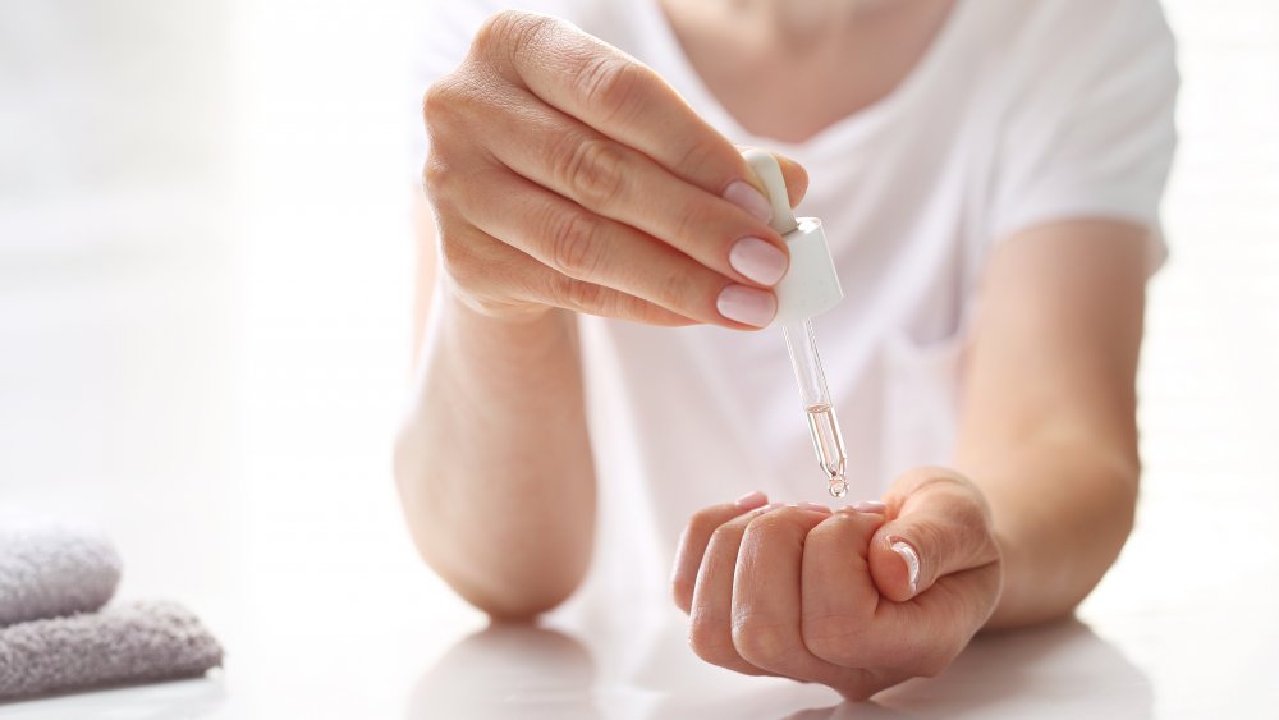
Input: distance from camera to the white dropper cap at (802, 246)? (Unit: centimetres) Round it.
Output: 54 centimetres.
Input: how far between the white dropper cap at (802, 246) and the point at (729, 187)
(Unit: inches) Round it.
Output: 1 inch.
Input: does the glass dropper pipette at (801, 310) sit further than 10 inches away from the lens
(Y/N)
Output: Y.
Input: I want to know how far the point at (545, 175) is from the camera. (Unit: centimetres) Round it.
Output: 57 centimetres.
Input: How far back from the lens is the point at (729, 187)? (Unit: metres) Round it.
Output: 0.55 metres.
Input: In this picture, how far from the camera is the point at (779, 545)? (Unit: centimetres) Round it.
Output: 58 centimetres.
